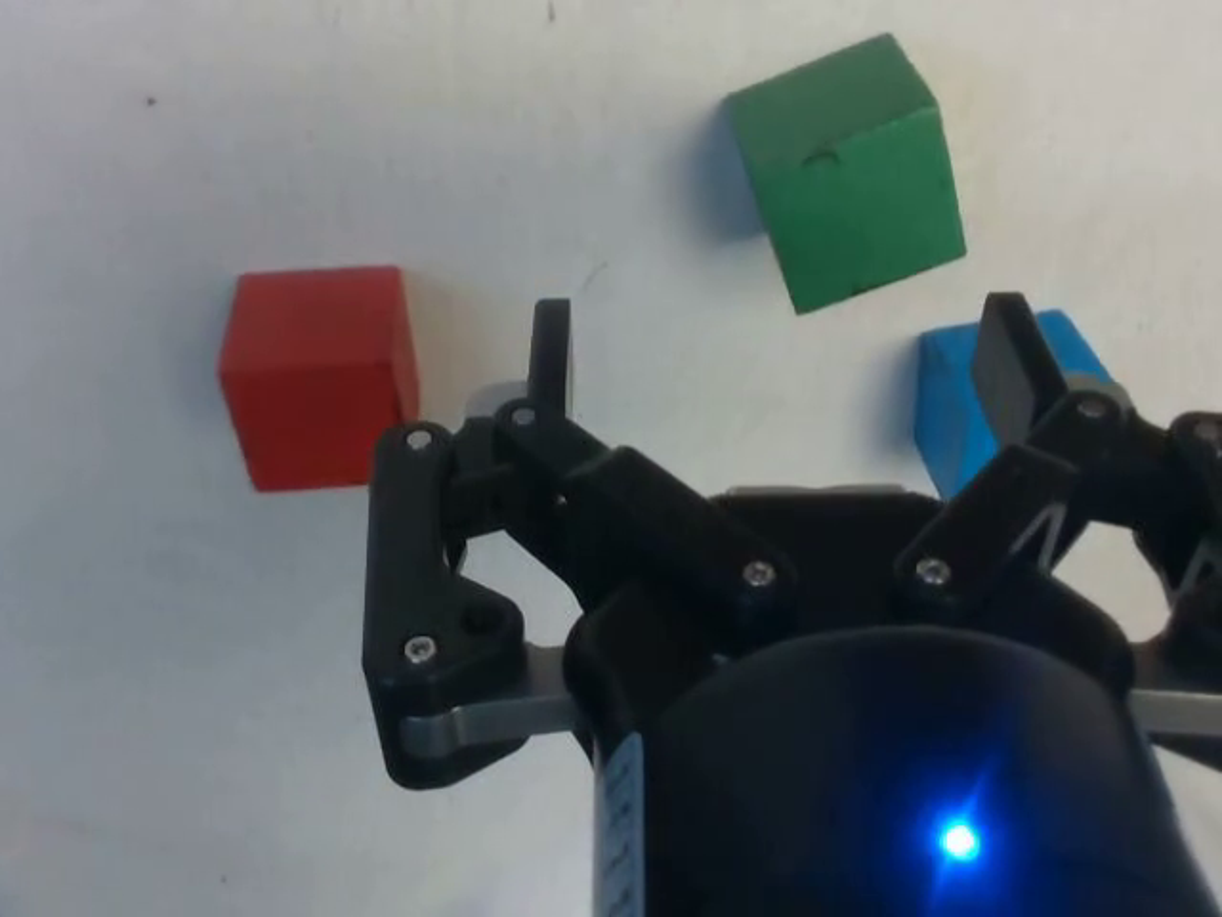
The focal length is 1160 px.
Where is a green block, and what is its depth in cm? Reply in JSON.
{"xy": [844, 172], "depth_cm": 30.8}
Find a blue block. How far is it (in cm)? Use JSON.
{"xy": [948, 400], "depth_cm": 38.9}
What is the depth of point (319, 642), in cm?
48.2
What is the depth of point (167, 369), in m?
0.39
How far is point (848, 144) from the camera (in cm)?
30.4
